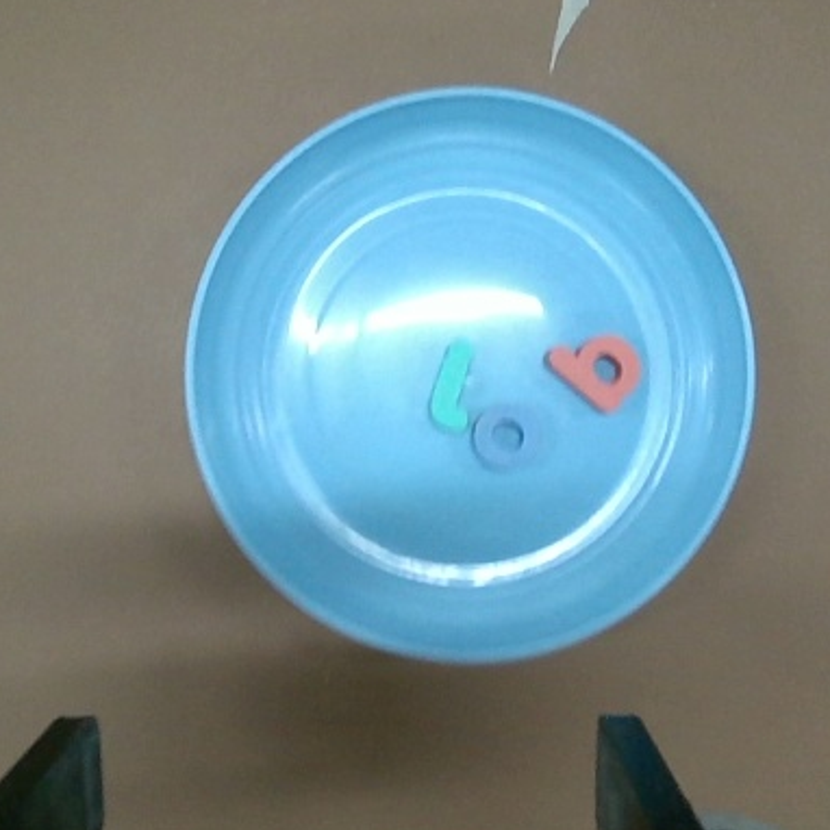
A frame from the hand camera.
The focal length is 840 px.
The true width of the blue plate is 19.6 centimetres.
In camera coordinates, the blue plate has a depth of 30.5 centimetres.
